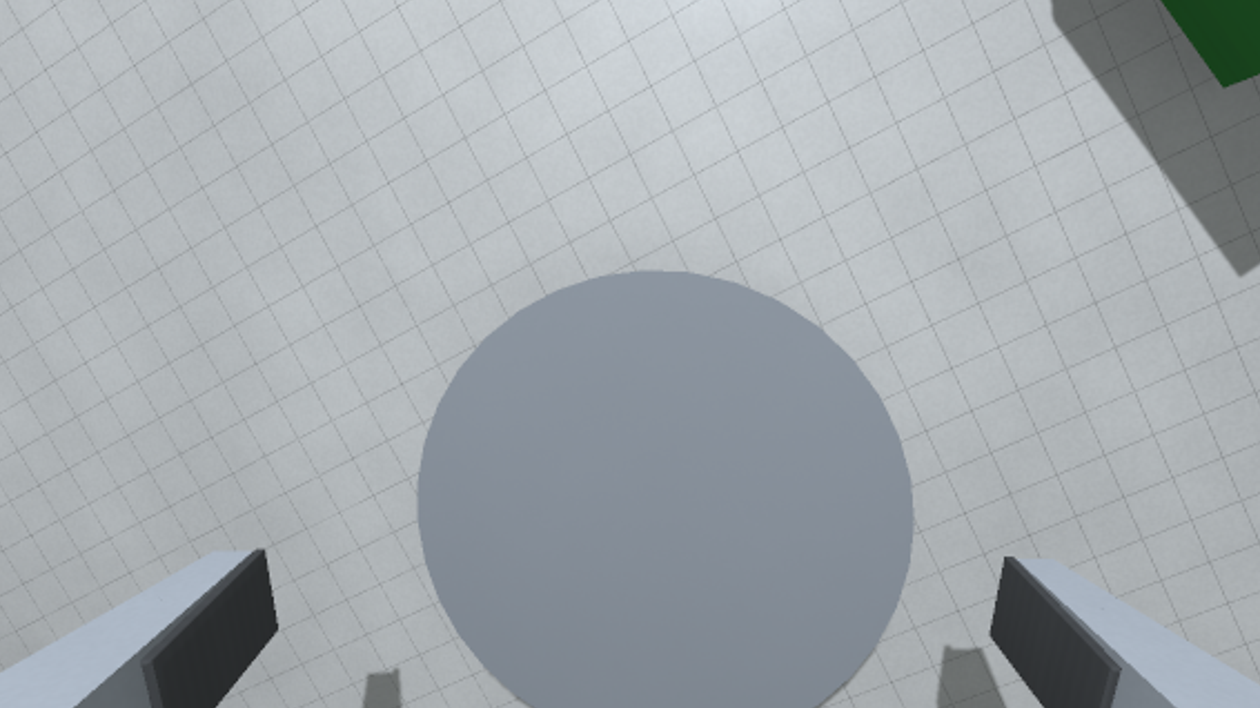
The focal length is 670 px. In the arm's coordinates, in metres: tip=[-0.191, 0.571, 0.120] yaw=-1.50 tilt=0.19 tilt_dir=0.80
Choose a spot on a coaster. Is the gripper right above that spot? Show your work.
Coaster: at (666, 510)
Spot straight below the gripper: (660, 514)
Error right in the image ≈ 0.001 m
Error up in the image ≈ 0.001 m
Image right, in the arm's axes = (cos(yaw), sin(yaw)) = (cos(-1.50), sin(-1.50)) = (0.071, -0.997)
Image up, in the arm's axes = (-sin(yaw), cos(yaw)) = (0.997, 0.071)
Move = error right × image right + error up × image up = 0.001 × (0.071, -0.997) + 0.001 × (0.997, 0.071) = (0.001, -0.001) m
Goal = tip + move = (-0.191, 0.571) + (0.001, -0.001) = (-0.190, 0.570) m
Length of the move = √(0.001² + (-0.001)²) = 0.001 m
Lined up (within 0.02 m)? 0.001 < 0.02, so yes
